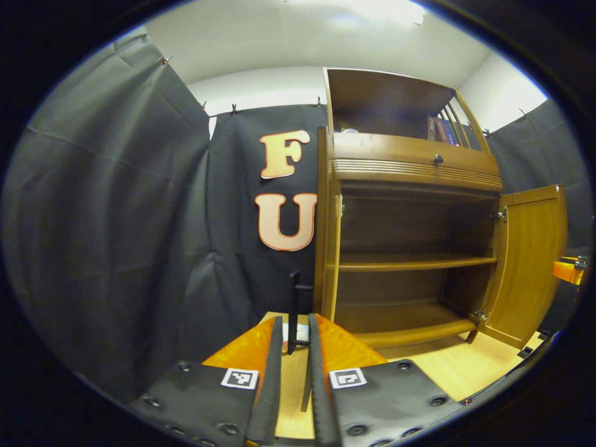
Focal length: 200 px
closer to viewer the spot at pixel (x=197, y=211) vs the spot at pixel (x=242, y=189): the spot at pixel (x=197, y=211)
depth gap the spot at pixel (x=208, y=174) vs the spot at pixel (x=399, y=320): 37 cm
measured depth of the spot at pixel (x=215, y=178): 98 cm
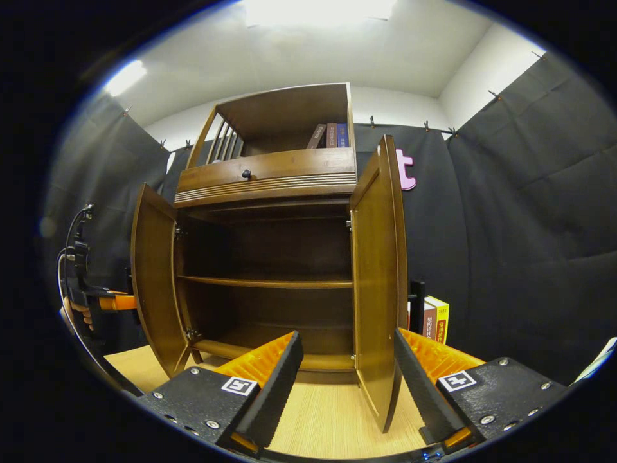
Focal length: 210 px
closer to viewer the spot at pixel (x=470, y=325) vs the spot at pixel (x=471, y=198): the spot at pixel (x=470, y=325)
depth gap the spot at pixel (x=256, y=310) vs the spot at pixel (x=231, y=335): 18 cm
measured depth of the spot at pixel (x=279, y=319): 79 cm
